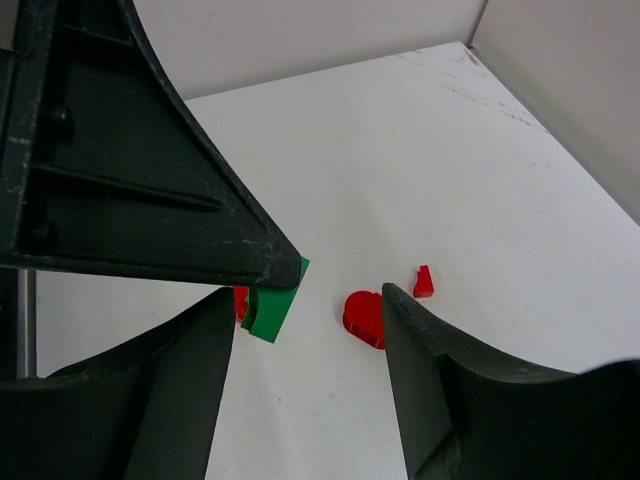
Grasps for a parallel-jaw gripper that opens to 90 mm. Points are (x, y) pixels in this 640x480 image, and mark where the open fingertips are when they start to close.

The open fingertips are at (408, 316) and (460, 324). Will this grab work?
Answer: No

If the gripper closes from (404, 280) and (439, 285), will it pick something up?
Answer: Yes

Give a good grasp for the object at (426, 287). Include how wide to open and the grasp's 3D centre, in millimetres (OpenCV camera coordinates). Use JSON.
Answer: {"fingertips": [[402, 283], [437, 283]], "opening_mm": 39, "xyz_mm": [108, 45, 435]}

